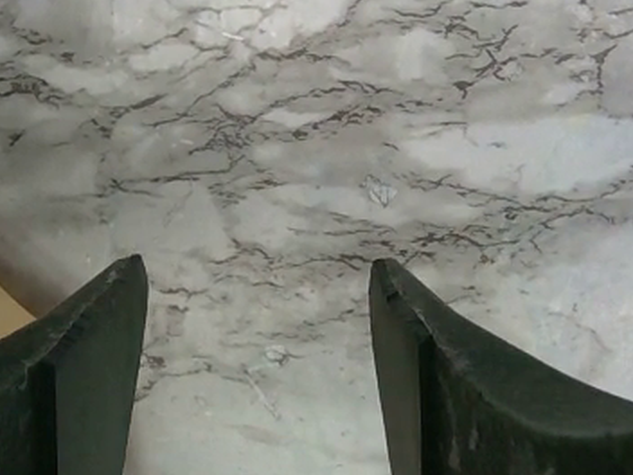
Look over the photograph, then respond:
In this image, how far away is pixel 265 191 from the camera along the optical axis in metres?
0.241

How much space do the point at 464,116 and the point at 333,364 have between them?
3.81 inches

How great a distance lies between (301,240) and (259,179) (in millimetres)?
25

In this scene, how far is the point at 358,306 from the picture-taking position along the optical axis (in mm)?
246

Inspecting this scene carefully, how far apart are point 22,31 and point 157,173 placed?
0.070 meters

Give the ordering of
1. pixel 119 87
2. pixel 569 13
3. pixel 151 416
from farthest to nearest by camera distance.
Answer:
pixel 151 416 → pixel 119 87 → pixel 569 13

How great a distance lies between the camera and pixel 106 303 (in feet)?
0.385

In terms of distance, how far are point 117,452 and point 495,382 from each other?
7.3 cm

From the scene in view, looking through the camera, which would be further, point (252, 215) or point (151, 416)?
point (151, 416)

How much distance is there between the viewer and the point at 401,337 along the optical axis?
0.108m

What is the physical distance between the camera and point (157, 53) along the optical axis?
0.770ft

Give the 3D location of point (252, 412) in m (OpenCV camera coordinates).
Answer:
(-0.024, 0.064, 0.261)

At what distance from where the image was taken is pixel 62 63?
240 millimetres

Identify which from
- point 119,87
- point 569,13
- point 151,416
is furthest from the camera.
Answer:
point 151,416

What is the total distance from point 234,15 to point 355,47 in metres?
0.041

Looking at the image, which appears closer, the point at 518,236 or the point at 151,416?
the point at 518,236

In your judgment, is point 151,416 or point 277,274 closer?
point 277,274

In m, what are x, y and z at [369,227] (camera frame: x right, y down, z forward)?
(0.018, -0.004, 0.239)

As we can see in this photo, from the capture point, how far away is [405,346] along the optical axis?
105 mm

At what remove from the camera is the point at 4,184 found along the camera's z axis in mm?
254

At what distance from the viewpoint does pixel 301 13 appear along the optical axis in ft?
0.739

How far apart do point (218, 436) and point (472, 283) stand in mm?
109

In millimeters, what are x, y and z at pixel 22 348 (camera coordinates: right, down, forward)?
(-41, 15, 97)
